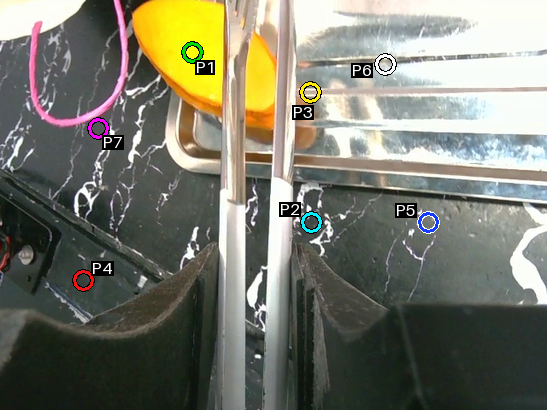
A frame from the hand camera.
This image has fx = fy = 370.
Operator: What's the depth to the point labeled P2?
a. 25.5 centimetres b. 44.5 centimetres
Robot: a
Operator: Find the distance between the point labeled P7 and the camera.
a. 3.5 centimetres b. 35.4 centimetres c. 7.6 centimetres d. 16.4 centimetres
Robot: b
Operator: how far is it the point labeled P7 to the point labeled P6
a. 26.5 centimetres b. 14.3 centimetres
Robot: a
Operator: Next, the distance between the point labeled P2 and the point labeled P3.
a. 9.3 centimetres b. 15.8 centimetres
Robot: a
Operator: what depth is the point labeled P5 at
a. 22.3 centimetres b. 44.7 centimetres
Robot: a
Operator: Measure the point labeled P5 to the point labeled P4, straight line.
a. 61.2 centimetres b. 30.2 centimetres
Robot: b
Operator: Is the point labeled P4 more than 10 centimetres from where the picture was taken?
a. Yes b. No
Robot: a
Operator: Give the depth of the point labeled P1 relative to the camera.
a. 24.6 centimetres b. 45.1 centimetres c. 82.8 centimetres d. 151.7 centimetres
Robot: a
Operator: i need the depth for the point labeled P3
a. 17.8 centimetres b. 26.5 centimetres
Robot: b
